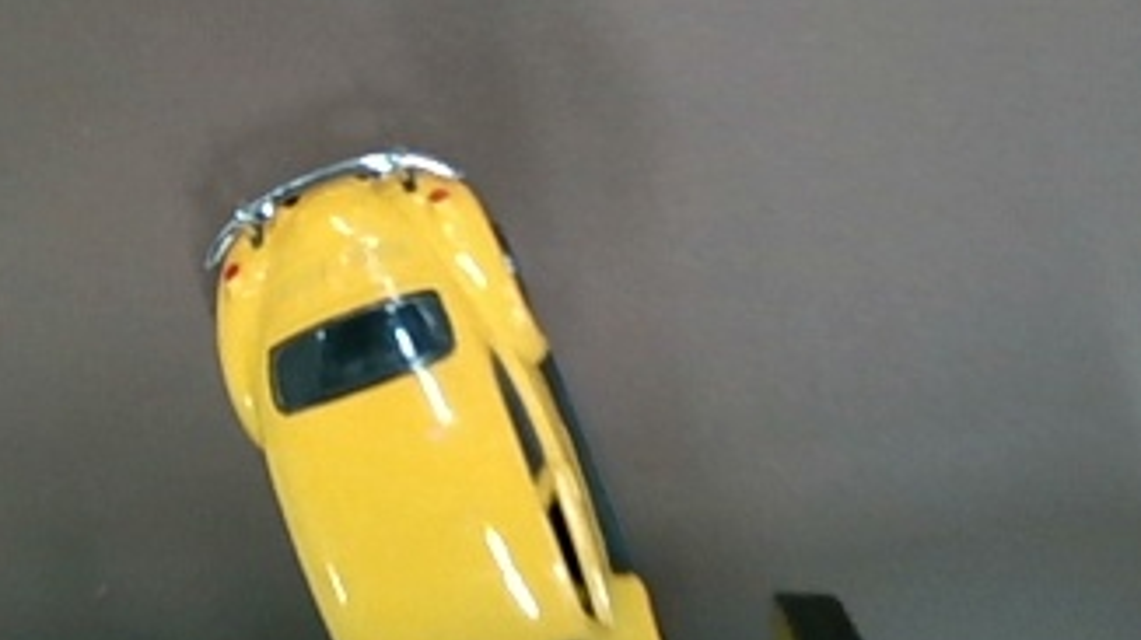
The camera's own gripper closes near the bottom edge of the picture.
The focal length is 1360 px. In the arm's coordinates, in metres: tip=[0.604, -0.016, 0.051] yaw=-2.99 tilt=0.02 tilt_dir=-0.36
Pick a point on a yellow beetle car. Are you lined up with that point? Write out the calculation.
Yellow beetle car: at (439, 508)
Spot straight below the gripper: (399, 535)
Gap right in the picture ≈ 0.006 m
Gap up in the picture ≈ 0.003 m
Picture right, in the arm's axes = (cos(yaw), sin(yaw)) = (cos(-2.99), sin(-2.99)) = (-0.989, -0.151)
Picture up, in the arm's axes = (-sin(yaw), cos(yaw)) = (0.151, -0.989)
Move = gap right × picture right + gap up × picture up = 0.006 × (-0.989, -0.151) + 0.003 × (0.151, -0.989) = (-0.005, -0.004) m
Goal = tip + move = (0.604, -0.016) + (-0.005, -0.004) = (0.599, -0.020) m
Distance to move = √((-0.005)² + (-0.004)²) = 0.006 m
Lined up (within 0.02 m)? 0.006 < 0.02, so yes
